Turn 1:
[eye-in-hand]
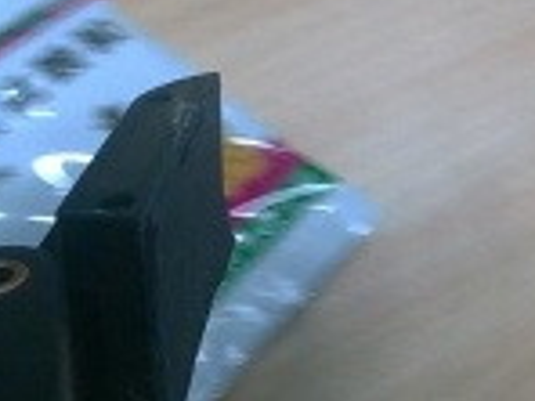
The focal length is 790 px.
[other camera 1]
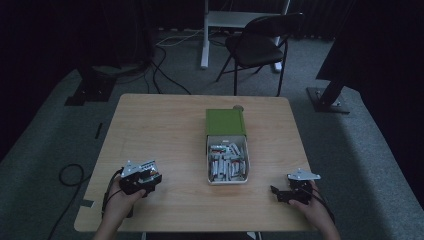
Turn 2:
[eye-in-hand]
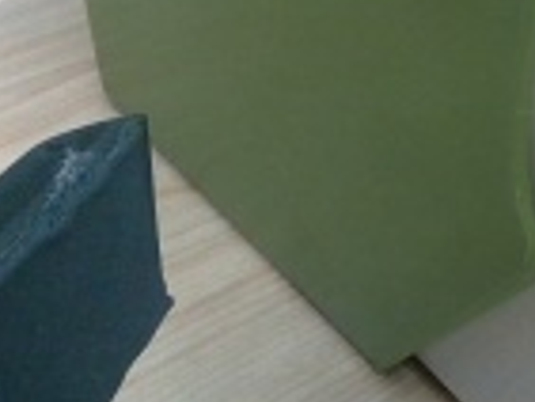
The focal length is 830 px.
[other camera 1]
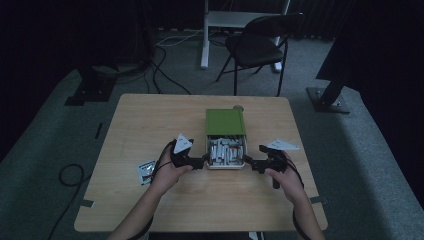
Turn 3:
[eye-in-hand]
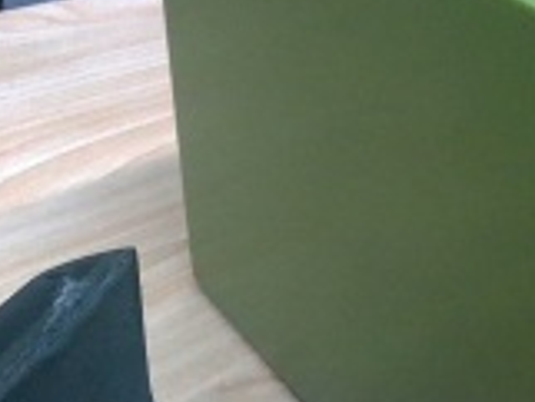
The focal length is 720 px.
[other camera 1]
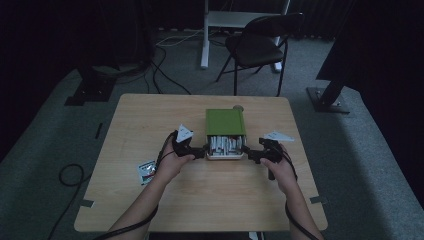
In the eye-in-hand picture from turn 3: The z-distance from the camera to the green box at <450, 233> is 4.5 inches.
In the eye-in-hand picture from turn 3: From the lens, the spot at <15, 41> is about 13.6 inches away.
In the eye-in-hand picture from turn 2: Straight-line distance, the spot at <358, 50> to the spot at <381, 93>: 0.3 inches.
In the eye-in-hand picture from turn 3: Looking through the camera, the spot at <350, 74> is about 4.9 inches away.
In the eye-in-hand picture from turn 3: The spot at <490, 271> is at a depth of 4.3 inches.
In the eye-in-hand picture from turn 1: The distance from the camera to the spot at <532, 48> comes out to 6.8 inches.
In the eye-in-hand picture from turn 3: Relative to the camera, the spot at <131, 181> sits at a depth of 10.6 inches.
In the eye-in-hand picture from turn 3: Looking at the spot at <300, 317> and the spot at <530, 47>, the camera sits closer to the spot at <530, 47>.
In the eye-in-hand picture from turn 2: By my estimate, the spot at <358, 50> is 5.1 inches from the camera.
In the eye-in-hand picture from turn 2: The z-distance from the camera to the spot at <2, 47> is 10.5 inches.
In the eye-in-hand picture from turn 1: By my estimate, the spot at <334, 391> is 5.2 inches from the camera.
